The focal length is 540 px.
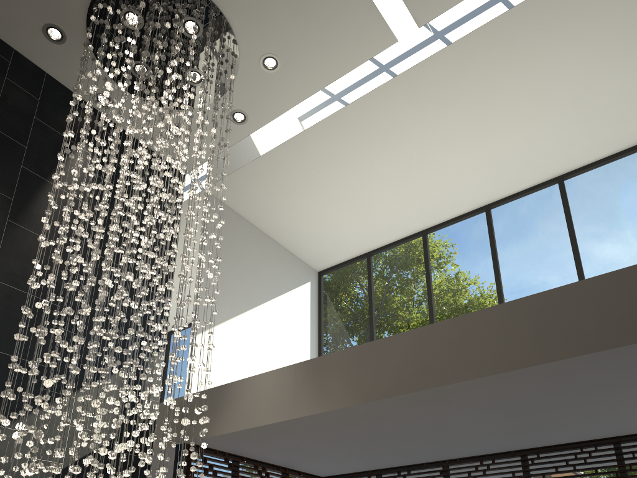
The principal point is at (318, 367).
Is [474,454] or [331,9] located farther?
[474,454]

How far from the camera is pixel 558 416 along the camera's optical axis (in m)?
4.43

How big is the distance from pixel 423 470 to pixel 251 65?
454 cm

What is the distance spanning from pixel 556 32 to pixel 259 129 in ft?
9.46

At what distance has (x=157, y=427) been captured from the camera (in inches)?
201

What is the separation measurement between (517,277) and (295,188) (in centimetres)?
283

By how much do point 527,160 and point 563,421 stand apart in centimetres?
317

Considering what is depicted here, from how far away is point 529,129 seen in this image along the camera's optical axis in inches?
222

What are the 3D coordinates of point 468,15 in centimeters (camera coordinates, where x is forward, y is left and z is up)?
(451, -126, 296)

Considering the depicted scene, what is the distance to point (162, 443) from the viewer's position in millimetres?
3342

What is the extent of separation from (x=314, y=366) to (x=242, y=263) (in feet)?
8.89

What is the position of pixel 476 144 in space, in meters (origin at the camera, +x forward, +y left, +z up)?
(5.83, -1.71, 2.42)

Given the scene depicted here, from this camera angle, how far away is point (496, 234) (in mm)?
6557

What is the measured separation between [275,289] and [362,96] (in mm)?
2708

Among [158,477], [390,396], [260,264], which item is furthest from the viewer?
[260,264]

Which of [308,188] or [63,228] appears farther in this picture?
[308,188]

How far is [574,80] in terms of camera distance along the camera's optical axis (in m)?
5.09

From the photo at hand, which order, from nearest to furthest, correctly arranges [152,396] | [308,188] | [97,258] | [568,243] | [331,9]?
[97,258] → [331,9] → [152,396] → [568,243] → [308,188]

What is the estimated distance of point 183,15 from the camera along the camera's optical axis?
14.2 feet

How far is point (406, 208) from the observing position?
22.4ft

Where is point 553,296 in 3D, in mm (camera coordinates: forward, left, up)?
(3488, -1527, 464)

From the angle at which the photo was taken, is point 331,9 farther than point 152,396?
No

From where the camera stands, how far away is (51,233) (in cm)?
467
